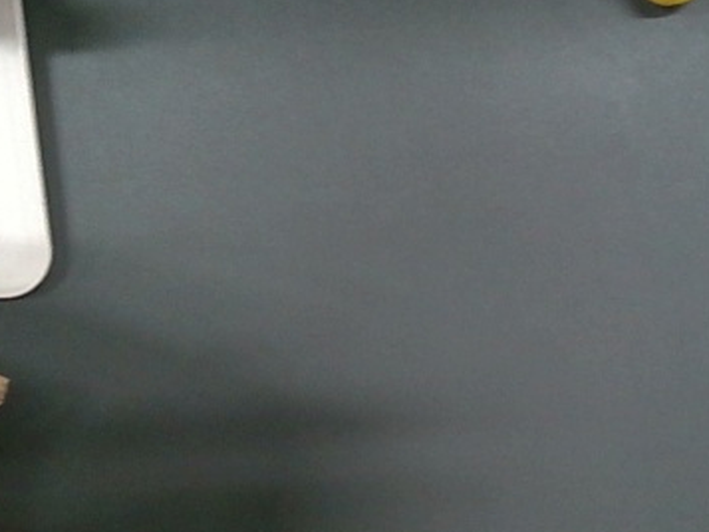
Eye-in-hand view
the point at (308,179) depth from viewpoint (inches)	21.8
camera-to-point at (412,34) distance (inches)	21.0
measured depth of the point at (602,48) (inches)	20.3
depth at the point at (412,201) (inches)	21.5
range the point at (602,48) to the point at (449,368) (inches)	9.8
